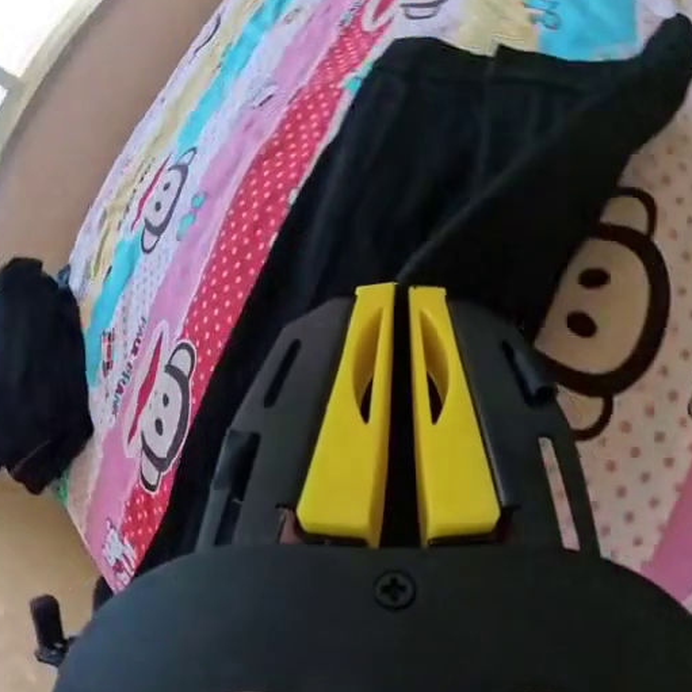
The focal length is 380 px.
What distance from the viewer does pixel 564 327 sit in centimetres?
24.8

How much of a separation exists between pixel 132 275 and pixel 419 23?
23.89 inches

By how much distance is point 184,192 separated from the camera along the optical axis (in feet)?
1.842

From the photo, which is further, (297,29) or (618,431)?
(297,29)

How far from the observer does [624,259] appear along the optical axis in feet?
0.746

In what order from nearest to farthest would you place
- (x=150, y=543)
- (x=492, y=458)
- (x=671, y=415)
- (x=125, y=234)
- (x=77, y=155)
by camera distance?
(x=492, y=458) → (x=671, y=415) → (x=150, y=543) → (x=125, y=234) → (x=77, y=155)

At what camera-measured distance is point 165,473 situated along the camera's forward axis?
0.448 metres

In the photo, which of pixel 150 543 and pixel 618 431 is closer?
pixel 618 431

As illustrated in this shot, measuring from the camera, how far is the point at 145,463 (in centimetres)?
47.8

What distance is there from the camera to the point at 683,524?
0.183 metres

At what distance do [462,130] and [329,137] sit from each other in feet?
0.590

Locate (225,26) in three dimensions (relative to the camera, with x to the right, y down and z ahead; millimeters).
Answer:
(-324, -755, 691)

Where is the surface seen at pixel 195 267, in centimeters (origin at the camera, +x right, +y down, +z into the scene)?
(-20.9, -10.3, 49.4)

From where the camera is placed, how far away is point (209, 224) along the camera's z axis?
0.495 m

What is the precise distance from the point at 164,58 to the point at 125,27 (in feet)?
0.637

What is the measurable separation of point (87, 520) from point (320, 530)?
0.723 metres

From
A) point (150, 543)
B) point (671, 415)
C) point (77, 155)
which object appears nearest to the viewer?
point (671, 415)

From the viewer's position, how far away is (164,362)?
0.503 meters

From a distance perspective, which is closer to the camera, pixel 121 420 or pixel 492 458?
pixel 492 458

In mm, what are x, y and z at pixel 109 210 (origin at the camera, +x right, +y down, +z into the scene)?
(-536, -280, 724)

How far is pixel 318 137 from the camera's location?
413 mm

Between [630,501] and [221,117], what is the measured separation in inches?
29.39

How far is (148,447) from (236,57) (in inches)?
28.60
